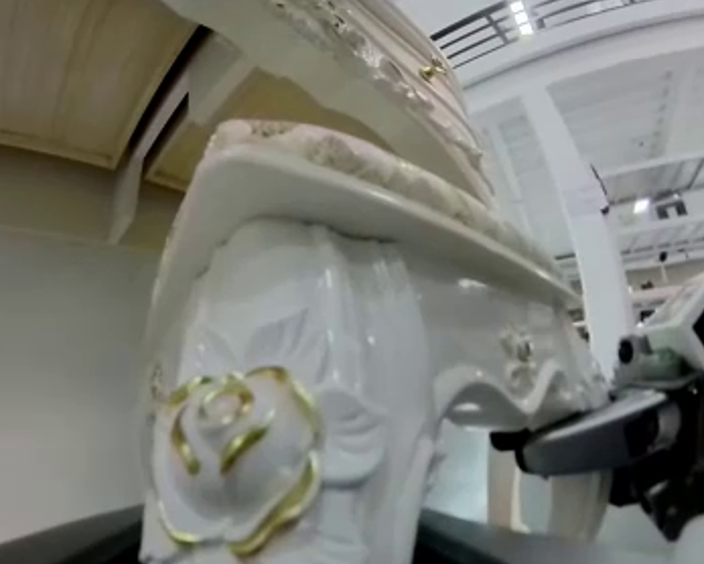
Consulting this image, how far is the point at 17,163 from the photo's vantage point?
0.22 meters

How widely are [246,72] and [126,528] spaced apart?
9.48 inches

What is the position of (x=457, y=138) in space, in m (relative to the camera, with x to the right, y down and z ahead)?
(0.110, -0.146, 0.315)

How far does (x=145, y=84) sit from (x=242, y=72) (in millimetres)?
139

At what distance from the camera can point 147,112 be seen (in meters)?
0.27

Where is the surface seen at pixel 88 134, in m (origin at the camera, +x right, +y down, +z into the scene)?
(-0.267, -0.179, 0.248)

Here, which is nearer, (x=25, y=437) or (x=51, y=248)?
(x=25, y=437)

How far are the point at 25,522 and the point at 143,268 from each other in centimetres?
37.1

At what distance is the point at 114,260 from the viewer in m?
0.31

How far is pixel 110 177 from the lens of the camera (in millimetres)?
313

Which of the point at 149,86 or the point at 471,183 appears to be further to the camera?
the point at 471,183

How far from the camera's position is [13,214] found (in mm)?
215

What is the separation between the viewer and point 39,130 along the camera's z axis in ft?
0.69

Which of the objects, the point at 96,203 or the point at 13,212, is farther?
the point at 96,203

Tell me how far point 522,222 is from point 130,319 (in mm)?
4692

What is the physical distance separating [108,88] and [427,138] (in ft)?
0.96

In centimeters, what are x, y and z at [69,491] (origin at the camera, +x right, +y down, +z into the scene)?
(-32.8, 24.3, 20.5)

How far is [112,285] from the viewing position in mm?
302

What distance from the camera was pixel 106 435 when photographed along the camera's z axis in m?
0.25

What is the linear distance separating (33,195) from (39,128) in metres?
0.08

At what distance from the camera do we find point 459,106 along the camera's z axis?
414 millimetres
